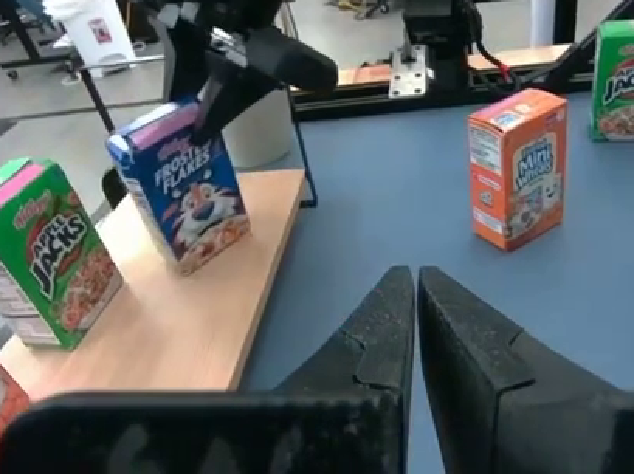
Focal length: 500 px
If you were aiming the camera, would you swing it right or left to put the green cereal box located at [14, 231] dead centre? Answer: left
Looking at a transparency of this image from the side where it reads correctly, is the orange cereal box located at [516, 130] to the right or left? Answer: right
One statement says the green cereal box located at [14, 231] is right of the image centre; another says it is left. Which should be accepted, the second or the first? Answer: the second
